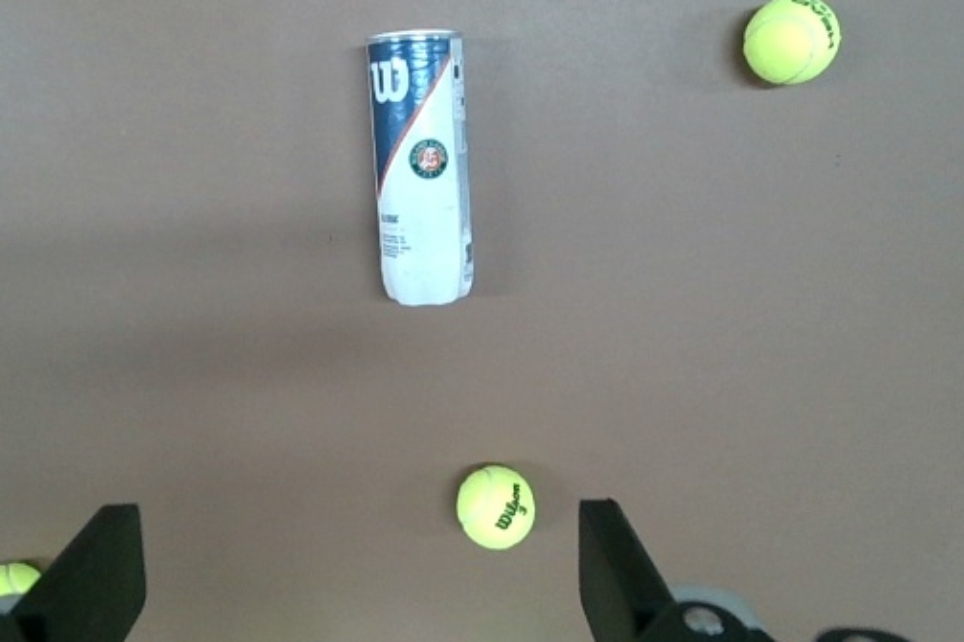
The whole can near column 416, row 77 lies to the gripper's right.
The axial distance from the jaws to the whole can is 0.40 m.
